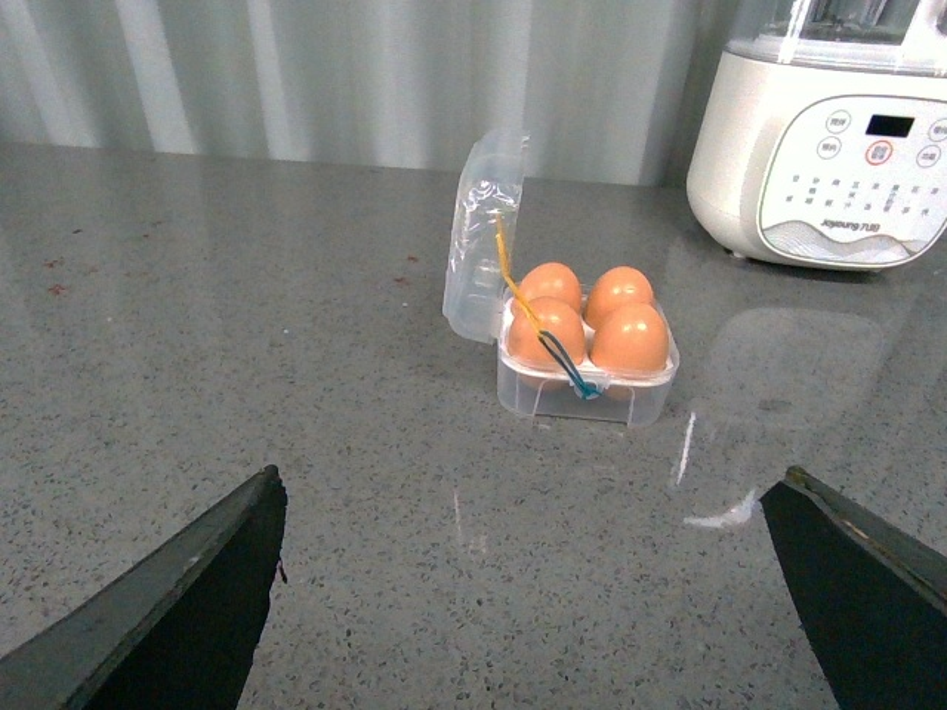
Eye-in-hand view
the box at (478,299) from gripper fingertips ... 210 mm.
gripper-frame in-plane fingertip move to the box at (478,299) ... Left 5 mm, down 54 mm.
